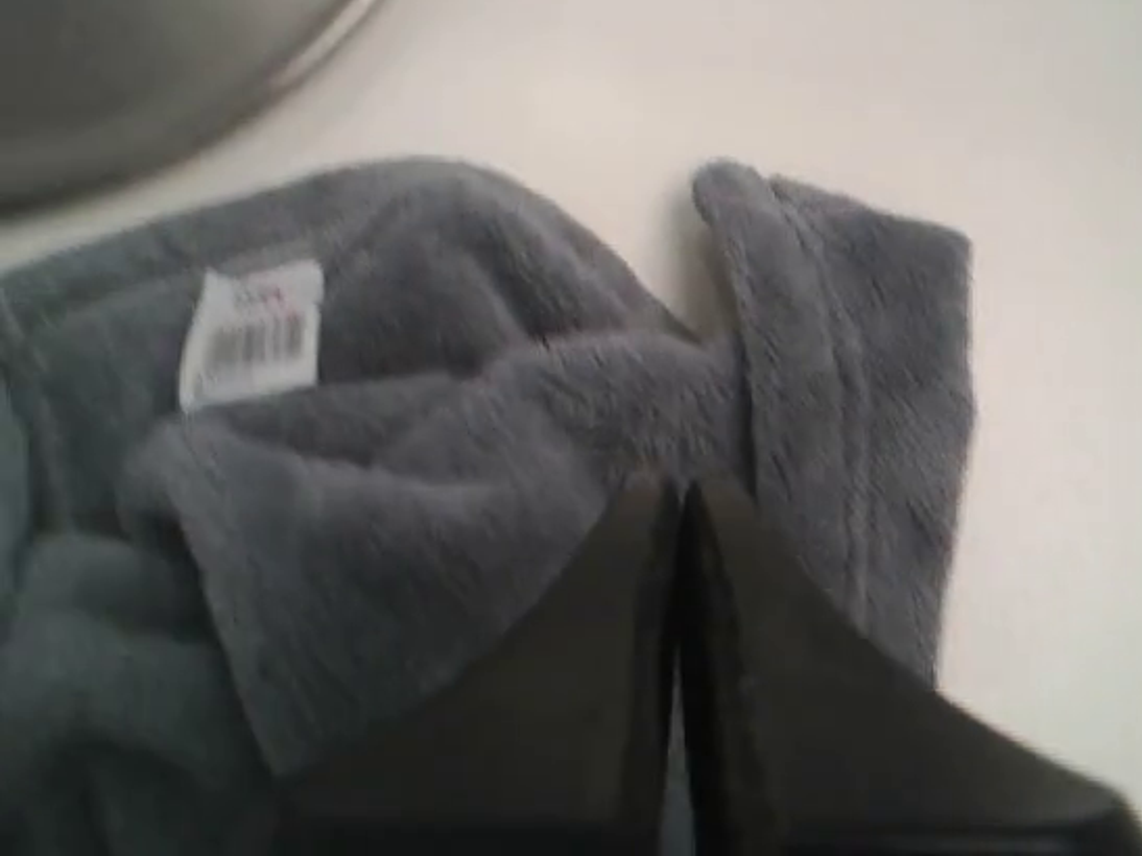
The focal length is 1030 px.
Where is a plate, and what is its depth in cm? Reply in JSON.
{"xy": [147, 1], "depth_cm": 28.9}
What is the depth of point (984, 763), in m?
0.060
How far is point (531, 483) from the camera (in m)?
0.209
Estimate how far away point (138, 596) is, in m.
0.213
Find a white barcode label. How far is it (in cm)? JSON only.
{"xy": [257, 335], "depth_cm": 24.1}
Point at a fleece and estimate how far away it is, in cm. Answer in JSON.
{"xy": [462, 420], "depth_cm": 21.7}
